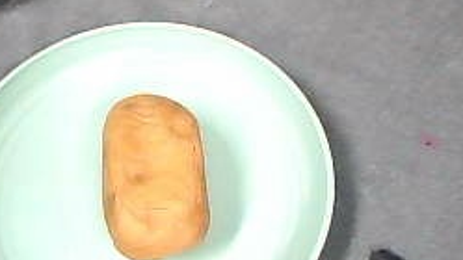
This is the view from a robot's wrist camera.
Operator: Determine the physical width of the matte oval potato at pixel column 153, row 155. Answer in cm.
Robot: 4.8
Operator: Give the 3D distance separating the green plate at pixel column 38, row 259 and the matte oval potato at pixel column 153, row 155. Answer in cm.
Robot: 8.5
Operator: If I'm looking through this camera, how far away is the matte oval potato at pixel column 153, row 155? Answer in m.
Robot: 0.403
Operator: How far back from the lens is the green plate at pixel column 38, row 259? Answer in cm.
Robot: 43.1
